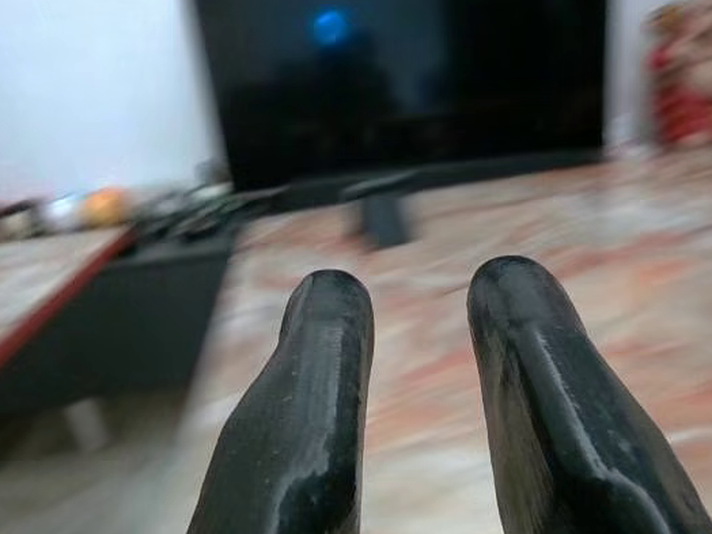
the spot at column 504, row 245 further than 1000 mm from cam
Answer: No.
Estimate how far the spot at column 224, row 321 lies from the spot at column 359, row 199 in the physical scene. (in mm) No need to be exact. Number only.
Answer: 216
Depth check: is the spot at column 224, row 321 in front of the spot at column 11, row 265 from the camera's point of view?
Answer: Yes.
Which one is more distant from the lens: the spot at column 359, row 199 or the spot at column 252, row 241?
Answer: spot at column 252, row 241
